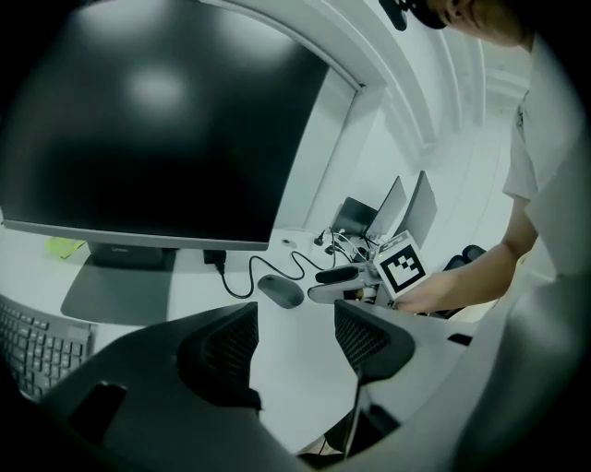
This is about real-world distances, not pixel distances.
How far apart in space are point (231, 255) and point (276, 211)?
0.225 m

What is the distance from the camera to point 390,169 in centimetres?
90.0

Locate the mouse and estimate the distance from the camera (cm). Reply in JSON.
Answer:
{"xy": [279, 290], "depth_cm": 29.8}

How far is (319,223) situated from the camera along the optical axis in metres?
0.917

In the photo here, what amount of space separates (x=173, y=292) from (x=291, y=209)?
2.570 ft

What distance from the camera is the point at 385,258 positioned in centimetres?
16.9

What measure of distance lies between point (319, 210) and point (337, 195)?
0.162m

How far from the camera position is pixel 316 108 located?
24.08 inches

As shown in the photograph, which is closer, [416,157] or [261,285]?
[261,285]

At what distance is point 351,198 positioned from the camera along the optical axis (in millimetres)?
735

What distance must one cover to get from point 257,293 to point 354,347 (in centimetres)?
25.8

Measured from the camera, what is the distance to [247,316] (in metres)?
0.082

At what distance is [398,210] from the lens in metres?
0.947

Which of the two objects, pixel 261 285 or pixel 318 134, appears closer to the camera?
pixel 261 285

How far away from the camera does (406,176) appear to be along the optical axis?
109.9cm

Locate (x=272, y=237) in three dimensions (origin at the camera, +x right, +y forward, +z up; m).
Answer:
(-0.093, 0.544, -0.003)

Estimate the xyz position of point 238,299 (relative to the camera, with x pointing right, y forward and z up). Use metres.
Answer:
(-0.115, 0.253, -0.125)

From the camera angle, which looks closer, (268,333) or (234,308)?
(234,308)
